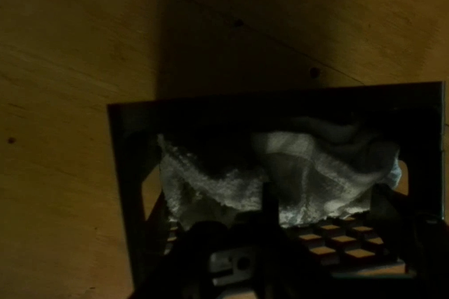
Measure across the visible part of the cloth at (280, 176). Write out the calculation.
Actual size ≈ 5.0 cm
Opposite edges: (275, 131), (287, 226)
Size in pixels = √((287 − 275)² + (226 − 131)²) = 96 px
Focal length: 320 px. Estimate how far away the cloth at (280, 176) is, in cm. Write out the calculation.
Depth = focal length × actual size / size in pixels = 320 × 5.0 / 96 = 16.7 cm
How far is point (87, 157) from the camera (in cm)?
23.4
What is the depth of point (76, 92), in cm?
22.7
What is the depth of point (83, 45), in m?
0.224
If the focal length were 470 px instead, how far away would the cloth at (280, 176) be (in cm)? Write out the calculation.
Depth = focal length × actual size / size in pixels = 470 × 5.0 / 96 = 24.5 cm
